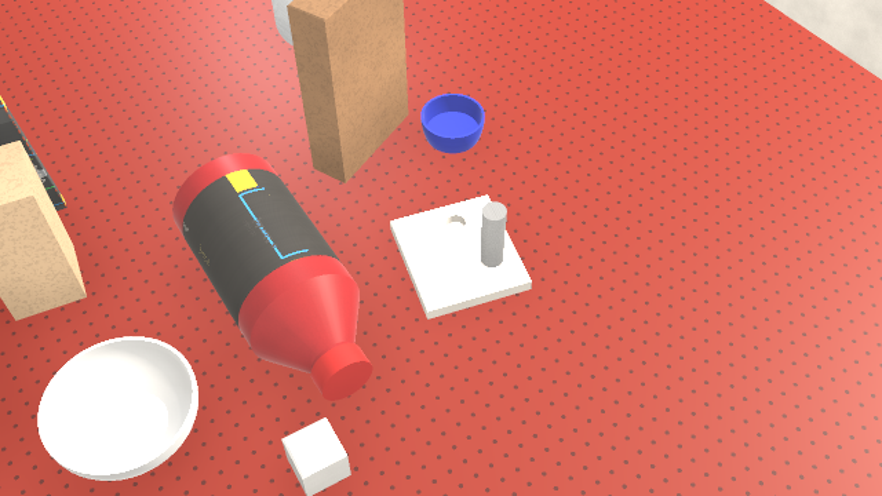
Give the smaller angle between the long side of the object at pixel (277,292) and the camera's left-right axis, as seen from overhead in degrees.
57 deg.
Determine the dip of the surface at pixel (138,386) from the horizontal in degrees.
25 deg.
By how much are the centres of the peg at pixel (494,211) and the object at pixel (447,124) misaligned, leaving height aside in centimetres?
11.7 centimetres.
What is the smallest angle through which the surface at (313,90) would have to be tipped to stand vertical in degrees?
0 deg.
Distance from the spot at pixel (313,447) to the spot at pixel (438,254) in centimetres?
15.2 centimetres.
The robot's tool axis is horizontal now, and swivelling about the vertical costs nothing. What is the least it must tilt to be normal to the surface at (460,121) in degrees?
89 deg.
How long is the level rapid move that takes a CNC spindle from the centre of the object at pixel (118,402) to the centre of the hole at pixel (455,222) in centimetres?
22.5 centimetres.
